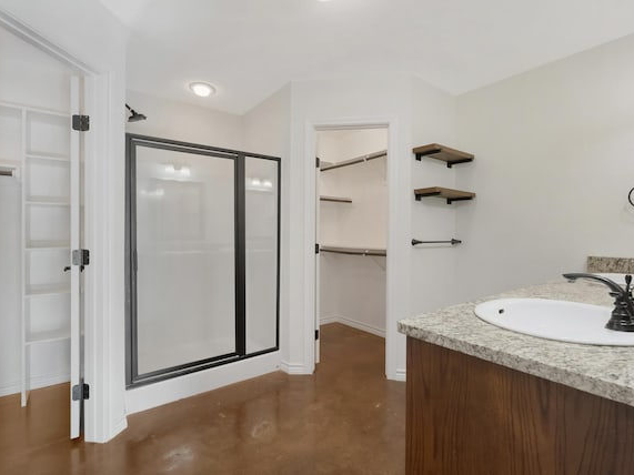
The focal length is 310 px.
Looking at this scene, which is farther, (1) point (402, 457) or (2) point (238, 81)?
(2) point (238, 81)

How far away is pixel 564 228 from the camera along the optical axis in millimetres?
2195

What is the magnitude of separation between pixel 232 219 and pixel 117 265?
95 centimetres

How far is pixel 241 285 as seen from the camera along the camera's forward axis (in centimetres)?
259

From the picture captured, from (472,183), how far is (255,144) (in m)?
2.06

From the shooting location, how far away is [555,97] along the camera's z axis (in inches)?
87.7

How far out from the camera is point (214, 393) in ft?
7.49

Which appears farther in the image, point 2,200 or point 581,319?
point 2,200

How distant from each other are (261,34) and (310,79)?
2.03ft

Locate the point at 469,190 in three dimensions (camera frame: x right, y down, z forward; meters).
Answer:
(1.34, -0.42, 2.74)

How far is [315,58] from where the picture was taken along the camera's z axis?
2266 mm

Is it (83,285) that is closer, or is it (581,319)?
(581,319)

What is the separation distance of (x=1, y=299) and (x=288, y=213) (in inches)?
83.4

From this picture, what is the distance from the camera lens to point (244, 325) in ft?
8.43

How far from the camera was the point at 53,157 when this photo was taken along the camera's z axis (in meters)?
2.27

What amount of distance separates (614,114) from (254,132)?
109 inches

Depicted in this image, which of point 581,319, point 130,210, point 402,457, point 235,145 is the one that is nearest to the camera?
point 581,319

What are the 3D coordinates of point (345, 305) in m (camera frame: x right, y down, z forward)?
(0.37, 0.89, 4.03)

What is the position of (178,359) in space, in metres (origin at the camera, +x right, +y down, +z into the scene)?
(-1.02, 0.89, 2.28)

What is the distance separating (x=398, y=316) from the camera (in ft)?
8.18

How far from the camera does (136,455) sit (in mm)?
1635

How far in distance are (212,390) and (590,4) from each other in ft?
11.2

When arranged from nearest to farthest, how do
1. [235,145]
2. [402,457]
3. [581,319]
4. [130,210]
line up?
[581,319] → [402,457] → [130,210] → [235,145]
